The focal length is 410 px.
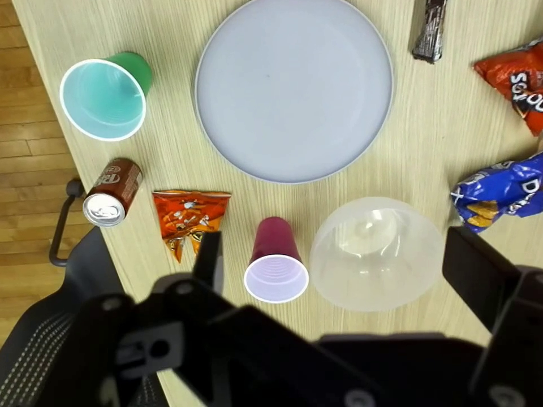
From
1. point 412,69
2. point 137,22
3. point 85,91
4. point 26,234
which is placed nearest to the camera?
point 85,91

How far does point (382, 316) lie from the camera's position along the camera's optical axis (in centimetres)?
81.2

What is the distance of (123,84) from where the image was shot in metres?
0.551

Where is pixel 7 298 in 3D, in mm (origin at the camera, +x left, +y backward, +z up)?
(1150, -1765, -413)

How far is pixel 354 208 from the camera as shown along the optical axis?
595mm

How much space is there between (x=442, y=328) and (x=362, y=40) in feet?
1.942

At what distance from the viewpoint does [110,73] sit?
0.536 m

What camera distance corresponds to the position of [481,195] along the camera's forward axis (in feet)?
2.049

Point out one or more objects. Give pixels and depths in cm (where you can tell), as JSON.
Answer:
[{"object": "frosted bowl", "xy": [376, 260], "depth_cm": 71.9}, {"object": "magenta cup", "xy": [277, 265]}]

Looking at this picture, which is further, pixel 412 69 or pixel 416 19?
pixel 412 69

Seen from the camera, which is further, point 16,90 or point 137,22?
point 16,90

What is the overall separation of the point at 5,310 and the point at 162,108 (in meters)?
1.716

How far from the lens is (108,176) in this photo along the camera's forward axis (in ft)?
1.852

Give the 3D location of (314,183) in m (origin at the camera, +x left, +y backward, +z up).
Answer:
(-0.067, -0.647, 0.031)

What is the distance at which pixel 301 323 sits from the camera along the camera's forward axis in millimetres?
816

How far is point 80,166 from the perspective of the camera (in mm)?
617

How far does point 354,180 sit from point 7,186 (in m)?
1.360

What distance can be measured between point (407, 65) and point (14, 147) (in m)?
1.343
